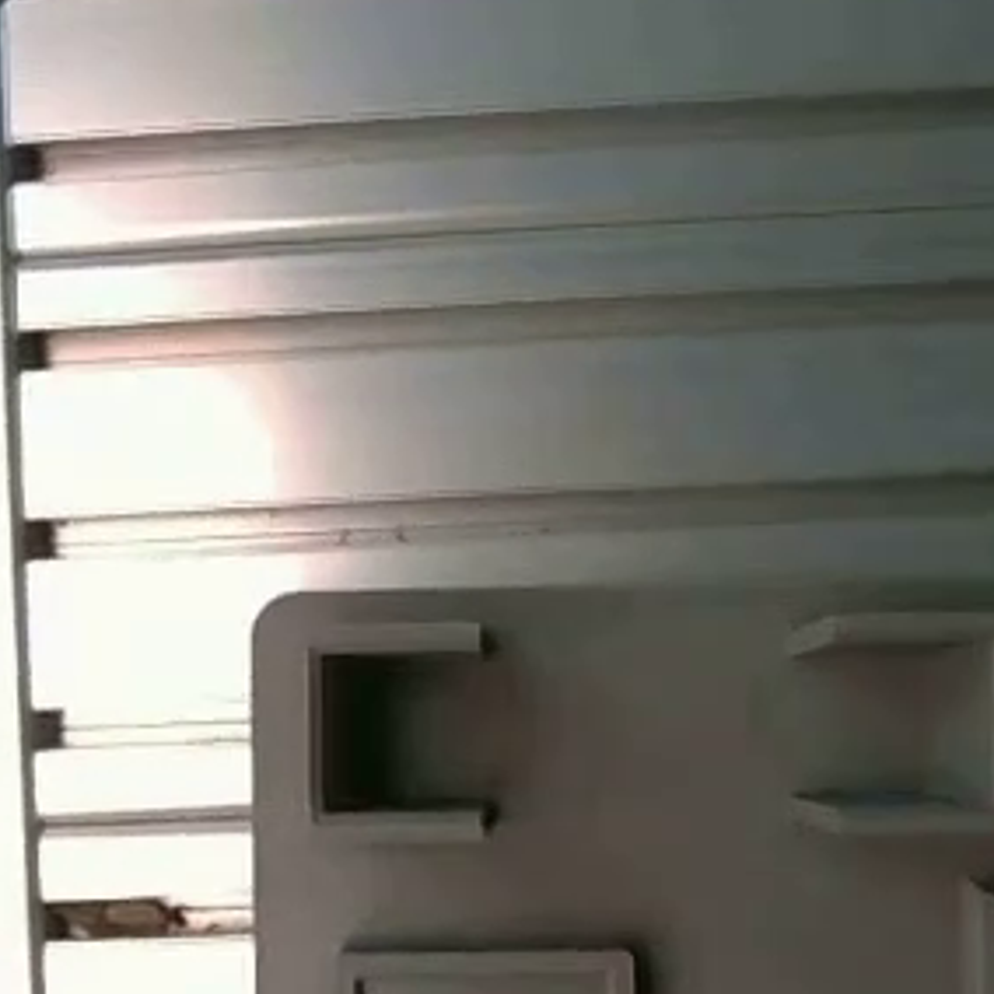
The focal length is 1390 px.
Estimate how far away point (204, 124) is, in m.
0.289
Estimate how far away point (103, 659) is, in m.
0.289
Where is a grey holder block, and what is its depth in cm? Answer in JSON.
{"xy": [929, 684], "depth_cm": 27.4}
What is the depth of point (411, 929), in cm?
27.9
